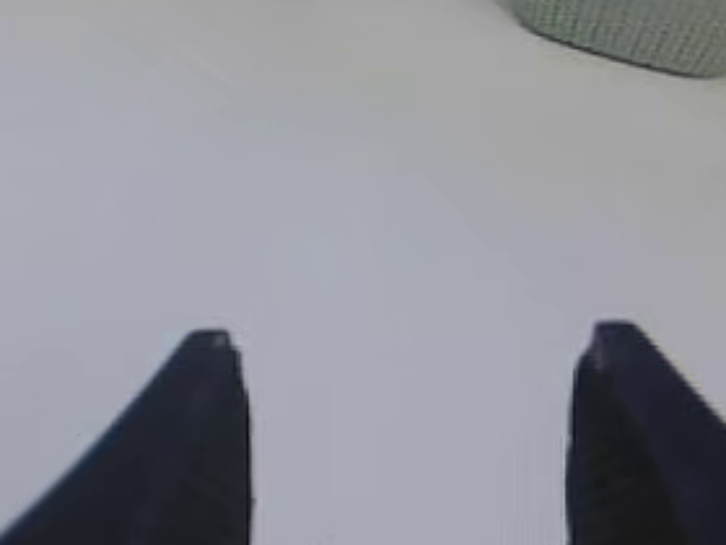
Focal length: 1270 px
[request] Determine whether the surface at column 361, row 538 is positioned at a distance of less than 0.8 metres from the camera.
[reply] Yes.
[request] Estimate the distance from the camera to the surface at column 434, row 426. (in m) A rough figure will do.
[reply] Maybe 0.46 metres.
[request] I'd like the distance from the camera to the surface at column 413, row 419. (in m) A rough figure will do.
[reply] It's roughly 0.46 metres from the lens.
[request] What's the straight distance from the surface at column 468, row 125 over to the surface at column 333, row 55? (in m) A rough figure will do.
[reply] roughly 0.07 metres
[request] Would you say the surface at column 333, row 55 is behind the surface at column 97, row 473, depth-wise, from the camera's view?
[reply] Yes.
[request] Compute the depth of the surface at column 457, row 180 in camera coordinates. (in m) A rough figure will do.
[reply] About 0.53 metres.
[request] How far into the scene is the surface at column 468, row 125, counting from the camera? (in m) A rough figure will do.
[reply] That's 0.56 metres.
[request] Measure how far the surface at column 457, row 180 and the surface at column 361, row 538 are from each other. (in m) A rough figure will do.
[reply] Best guess: 0.17 metres.
